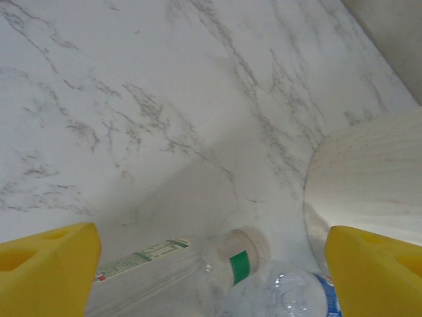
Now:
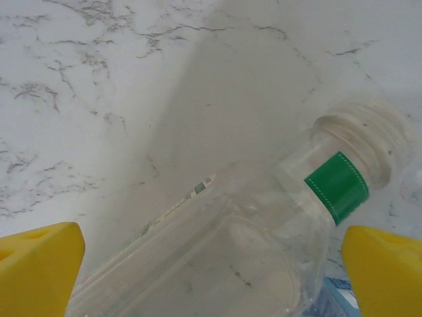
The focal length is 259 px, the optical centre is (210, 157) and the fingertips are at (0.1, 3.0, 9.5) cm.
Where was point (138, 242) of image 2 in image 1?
[146, 264]
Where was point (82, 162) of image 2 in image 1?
[90, 192]
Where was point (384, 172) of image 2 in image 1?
[256, 266]
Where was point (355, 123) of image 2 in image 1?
[252, 240]
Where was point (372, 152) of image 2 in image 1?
[256, 255]
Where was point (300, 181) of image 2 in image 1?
[227, 258]
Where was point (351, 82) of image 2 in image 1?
[249, 216]
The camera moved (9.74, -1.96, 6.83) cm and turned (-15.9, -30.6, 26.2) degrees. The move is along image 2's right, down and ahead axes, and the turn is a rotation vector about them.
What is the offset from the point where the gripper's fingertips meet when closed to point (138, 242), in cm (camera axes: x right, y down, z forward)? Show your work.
Match in image 1: (146, 264)
Lens distortion: small
Without the rotation = (146, 264) rotated by (15.9, 30.6, -26.2) degrees = (321, 176)
Shift in x = 321 - 138 = 183 px
Pixels from centre = 321 - 210 = 111 px
Depth = (focal length · move right - pixels from centre · move ahead) / shift = (259 · 9.74 - 111 · 6.83) / 183 = (2522.66 - 758.13) / 183 = 1764.53 / 183 = 9.6 cm
Right of the camera = (x - centre x) · depth / focal length = (138 - 210) · 9.6 / 259 = -2.7 cm
Down from the camera = (y - centre y) · depth / focal length = (242 - 157) · 9.6 / 259 = 3.2 cm
From the fingertips = (right, down, depth) - fingertips = (-2.7, 3.2, 9.6) - (0.1, 3.0, 9.5) = (-2.8, 0.2, 0.1) cm
Would the fingertips close on that exact spot? maybe
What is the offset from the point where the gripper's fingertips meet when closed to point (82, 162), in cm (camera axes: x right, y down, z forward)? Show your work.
Match in image 1: (90, 192)
Lens distortion: small
Without the rotation = (90, 192) rotated by (15.9, 30.6, -26.2) degrees = (242, 135)
Shift in x = 242 - 82 = 160 px
Pixels from centre = 242 - 210 = 32 px
Depth = (focal length · move right - pixels from centre · move ahead) / shift = (259 · 9.74 - 32 · 6.83) / 160 = (2522.66 - 218.56) / 160 = 2304.1 / 160 = 14.4 cm
Right of the camera = (x - centre x) · depth / focal length = (82 - 210) · 14.4 / 259 = -7.1 cm
Down from the camera = (y - centre y) · depth / focal length = (162 - 157) · 14.4 / 259 = 0.3 cm
From the fingertips = (right, down, depth) - fingertips = (-7.1, 0.3, 14.4) - (0.1, 3.0, 9.5) = (-7.2, -2.7, 4.9) cm
Would the fingertips close on that exact spot? no
